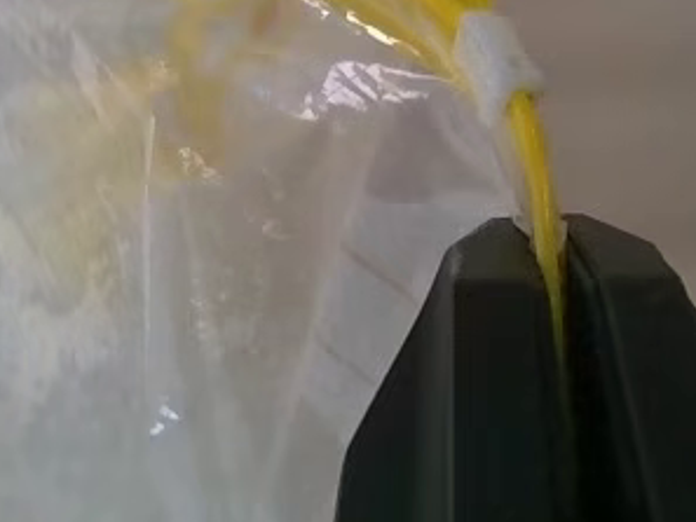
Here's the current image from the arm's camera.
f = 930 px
### How far off is the spot at (481, 55) from the spot at (364, 478) in centimeters? Number only.
4.8

### Work out how far the spot at (521, 174) is from the camera's viewpoint. (Unit: centimeters) Number only.
8.9

### I want to know how far the spot at (364, 478) is from the camera. (Unit: centimeters) Number only.
6.7

### If I'm looking through this camera, how far away is the spot at (481, 361) in centimeters? Number only.
6.9

### how far the spot at (481, 361) from the spot at (652, 305)
(Unit: centimeters) Number only.
1.5

### What's the distance between the spot at (521, 174) and the spot at (549, 249) in centimeters? Number only.
0.9

### Please report the distance between the lens and the spot at (622, 303). (Unit: centimeters) Number only.
7.2

### Distance of the spot at (652, 305) from the lens in centimeters? Number only.
7.2

